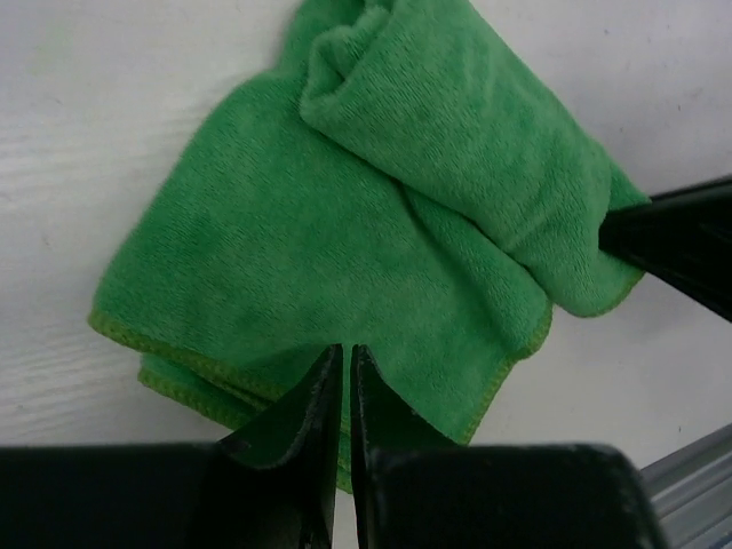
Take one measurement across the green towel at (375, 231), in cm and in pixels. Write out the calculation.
Actual size ~ 16.2 cm
Endpoints: (189, 405), (538, 80)
Size in pixels = sqrt((538 - 189)**2 + (405 - 80)**2) = 477 px
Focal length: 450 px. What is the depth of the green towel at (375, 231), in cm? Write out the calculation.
Distance = focal length * actual size / size in pixels = 450 * 16.2 / 477 = 15.3 cm
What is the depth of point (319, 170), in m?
0.145
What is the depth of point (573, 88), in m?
0.214
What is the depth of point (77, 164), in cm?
14.1
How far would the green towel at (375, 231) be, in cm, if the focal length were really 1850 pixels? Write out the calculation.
Distance = focal length * actual size / size in pixels = 1850 * 16.2 / 477 = 62.8 cm
